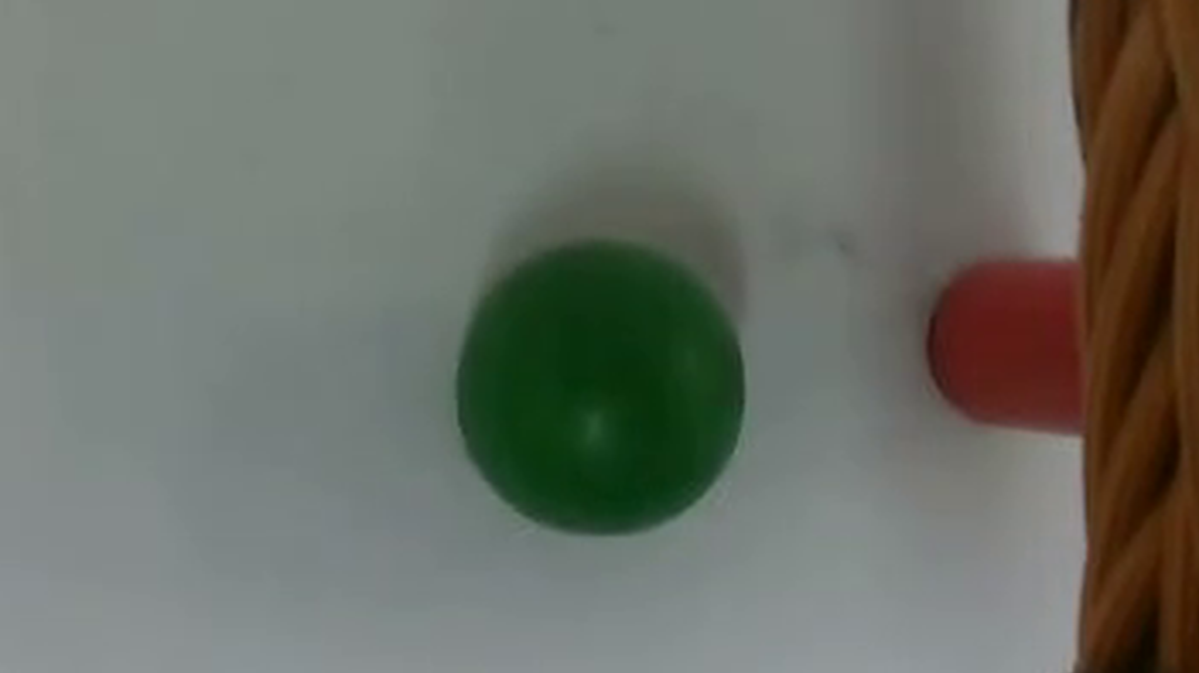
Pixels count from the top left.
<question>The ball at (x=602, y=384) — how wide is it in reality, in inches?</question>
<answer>1.7 inches</answer>
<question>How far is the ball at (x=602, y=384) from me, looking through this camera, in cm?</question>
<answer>29.8 centimeters</answer>
